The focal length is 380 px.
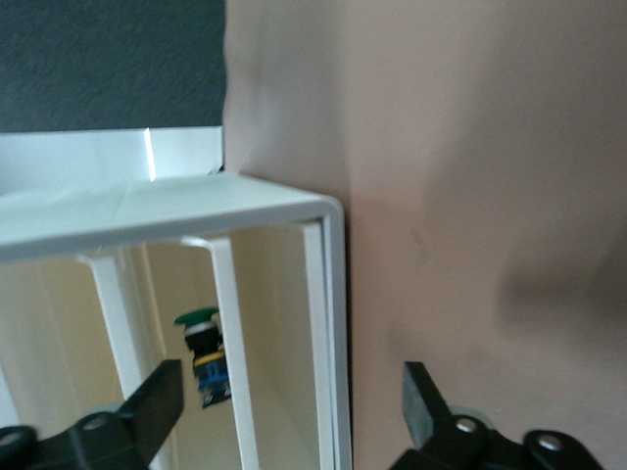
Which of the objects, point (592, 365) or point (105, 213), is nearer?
point (592, 365)

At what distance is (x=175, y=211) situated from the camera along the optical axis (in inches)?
9.91

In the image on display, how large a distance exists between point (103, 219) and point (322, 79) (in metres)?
0.180

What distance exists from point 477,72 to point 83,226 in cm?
22.4

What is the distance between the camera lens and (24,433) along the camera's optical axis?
103mm

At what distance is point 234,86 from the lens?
0.541 metres

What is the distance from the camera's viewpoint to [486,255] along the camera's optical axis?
160 mm

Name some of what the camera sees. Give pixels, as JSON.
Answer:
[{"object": "button", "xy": [204, 352]}]

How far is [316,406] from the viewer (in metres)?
0.306

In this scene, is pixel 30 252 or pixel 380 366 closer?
pixel 30 252

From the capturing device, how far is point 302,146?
1.094 ft

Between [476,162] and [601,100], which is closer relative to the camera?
[601,100]

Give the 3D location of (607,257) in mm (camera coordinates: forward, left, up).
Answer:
(116, -90, -5)

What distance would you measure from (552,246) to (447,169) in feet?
0.194

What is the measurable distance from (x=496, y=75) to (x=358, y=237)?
14.0 cm

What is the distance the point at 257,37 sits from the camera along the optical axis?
1.348 feet

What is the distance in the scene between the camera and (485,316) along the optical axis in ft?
0.542

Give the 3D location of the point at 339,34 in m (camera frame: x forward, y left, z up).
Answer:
(0.248, -0.015, 0.134)
